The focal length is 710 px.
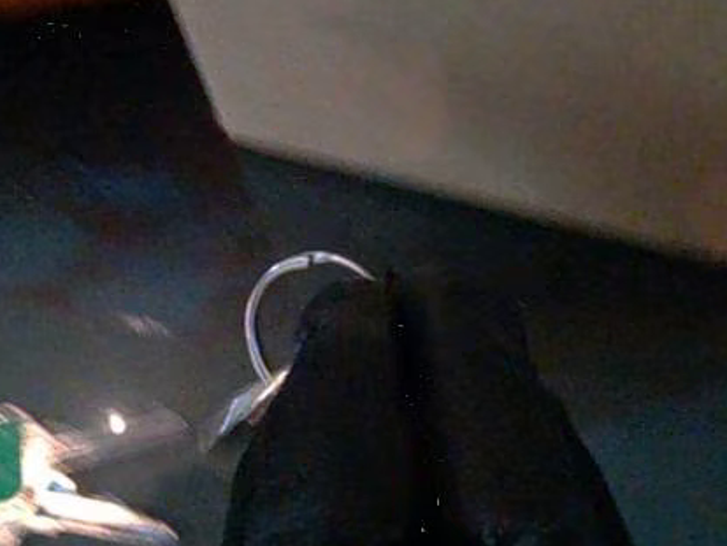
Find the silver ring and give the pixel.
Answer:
(301, 301)

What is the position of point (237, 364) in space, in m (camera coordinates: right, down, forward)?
(-0.030, 0.022, 0.170)

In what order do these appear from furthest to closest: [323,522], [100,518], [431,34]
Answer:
[100,518] > [431,34] > [323,522]

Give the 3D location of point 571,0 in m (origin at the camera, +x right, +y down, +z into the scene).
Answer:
(0.027, -0.035, 0.090)

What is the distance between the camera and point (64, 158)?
0.19m

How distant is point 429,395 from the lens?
0.07m

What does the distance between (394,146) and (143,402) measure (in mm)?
84

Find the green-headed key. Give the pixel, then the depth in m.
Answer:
(2, 478), 0.162 m

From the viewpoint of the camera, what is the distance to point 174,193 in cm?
18.5

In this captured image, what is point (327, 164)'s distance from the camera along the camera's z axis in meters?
0.18

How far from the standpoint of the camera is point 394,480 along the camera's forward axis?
59 millimetres

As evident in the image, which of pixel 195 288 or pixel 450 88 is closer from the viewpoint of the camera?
pixel 450 88

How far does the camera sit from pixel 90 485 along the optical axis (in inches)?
6.36

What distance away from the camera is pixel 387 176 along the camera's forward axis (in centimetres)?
17.0

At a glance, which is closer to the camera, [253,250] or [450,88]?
[450,88]

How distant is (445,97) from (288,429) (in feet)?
0.26

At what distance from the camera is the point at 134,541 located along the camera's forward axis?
159 millimetres

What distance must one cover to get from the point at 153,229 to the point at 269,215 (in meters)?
0.03
